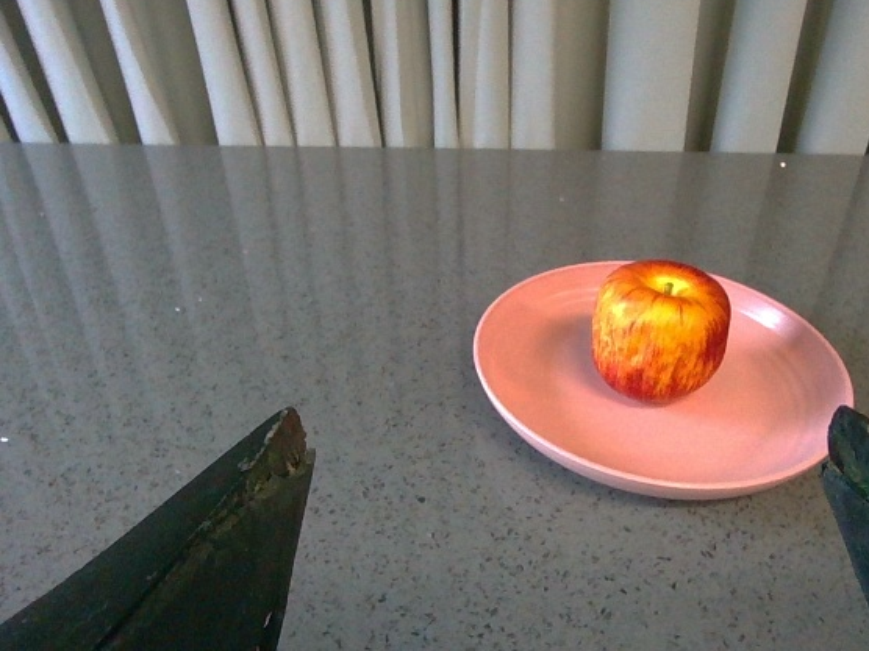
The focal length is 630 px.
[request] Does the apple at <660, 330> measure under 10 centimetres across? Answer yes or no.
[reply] Yes.
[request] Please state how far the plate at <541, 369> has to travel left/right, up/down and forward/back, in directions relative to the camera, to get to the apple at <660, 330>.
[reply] Right: 5.1 centimetres, up: 2.6 centimetres, back: 5.8 centimetres.
